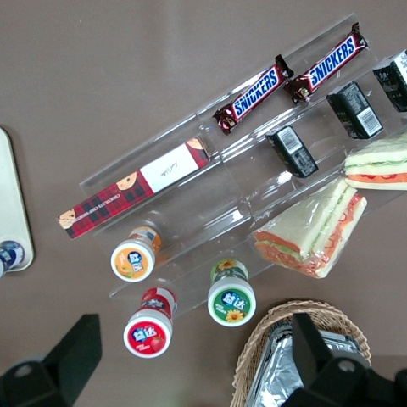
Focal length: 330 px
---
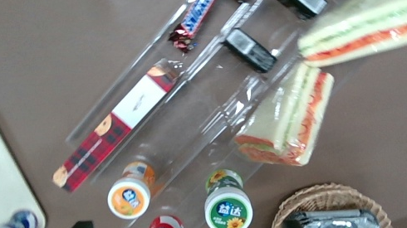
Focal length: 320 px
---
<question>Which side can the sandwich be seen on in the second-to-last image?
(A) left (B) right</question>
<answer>B</answer>
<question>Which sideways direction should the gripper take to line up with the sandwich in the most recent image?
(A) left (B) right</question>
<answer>B</answer>
